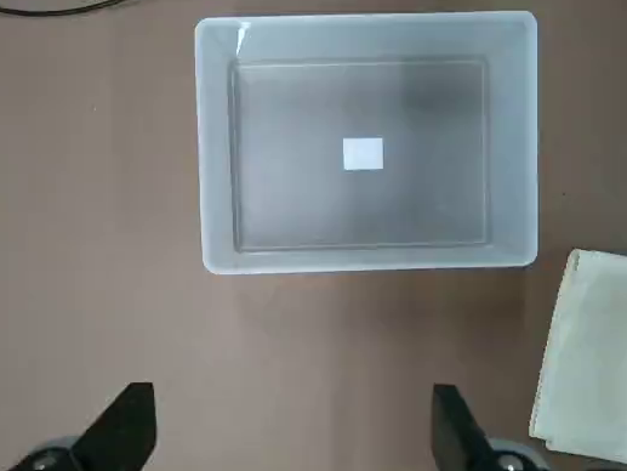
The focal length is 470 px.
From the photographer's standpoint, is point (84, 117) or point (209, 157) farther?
point (84, 117)

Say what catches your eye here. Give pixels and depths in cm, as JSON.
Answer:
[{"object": "small white label", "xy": [364, 155], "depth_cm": 54.8}, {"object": "box", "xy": [212, 147], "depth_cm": 47.3}]

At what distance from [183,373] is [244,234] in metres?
0.181

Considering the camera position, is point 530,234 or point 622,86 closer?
point 530,234

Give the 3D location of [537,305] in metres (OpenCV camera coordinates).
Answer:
(0.266, 0.083, 0.551)

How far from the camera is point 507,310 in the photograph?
55.2cm

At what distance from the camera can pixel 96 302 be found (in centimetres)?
55.9

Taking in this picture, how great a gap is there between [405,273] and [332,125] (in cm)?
19.2

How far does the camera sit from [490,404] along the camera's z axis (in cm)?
55.8

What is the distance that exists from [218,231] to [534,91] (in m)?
0.341

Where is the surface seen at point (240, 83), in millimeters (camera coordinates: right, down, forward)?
(-84, -176, 545)

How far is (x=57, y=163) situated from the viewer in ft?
1.810

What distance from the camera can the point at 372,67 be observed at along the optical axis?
0.541 m

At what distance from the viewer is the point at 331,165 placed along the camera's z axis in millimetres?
550

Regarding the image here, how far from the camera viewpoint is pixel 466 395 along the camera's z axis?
55.8 cm

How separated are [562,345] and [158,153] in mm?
525

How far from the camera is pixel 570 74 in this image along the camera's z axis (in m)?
0.536
